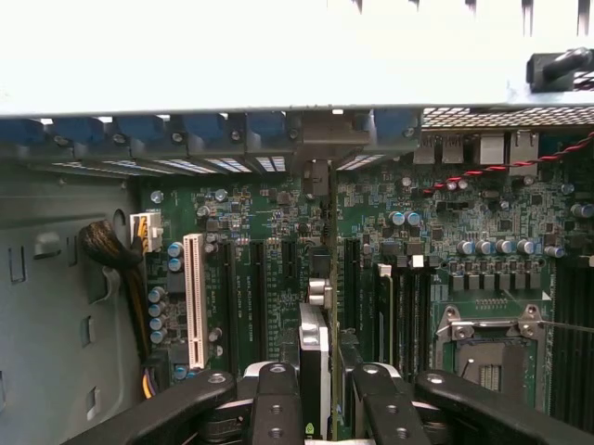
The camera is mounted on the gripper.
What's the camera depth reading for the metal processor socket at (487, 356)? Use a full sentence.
Along the camera's viewing axis, the metal processor socket at (487, 356) is 25 cm out.
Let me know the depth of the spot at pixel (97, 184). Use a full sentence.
The spot at pixel (97, 184) has a depth from the camera of 20 cm.
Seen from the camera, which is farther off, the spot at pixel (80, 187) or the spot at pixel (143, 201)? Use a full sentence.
In this photo, of the spot at pixel (80, 187) and the spot at pixel (143, 201), the more distant one is the spot at pixel (143, 201).
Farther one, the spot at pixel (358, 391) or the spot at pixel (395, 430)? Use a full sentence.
Seen from the camera, of the spot at pixel (358, 391) and the spot at pixel (395, 430) the further one is the spot at pixel (358, 391).
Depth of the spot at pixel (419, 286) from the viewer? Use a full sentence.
The distance between the lens and the spot at pixel (419, 286) is 24 cm.
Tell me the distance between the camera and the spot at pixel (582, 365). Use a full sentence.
The depth of the spot at pixel (582, 365) is 25 cm.
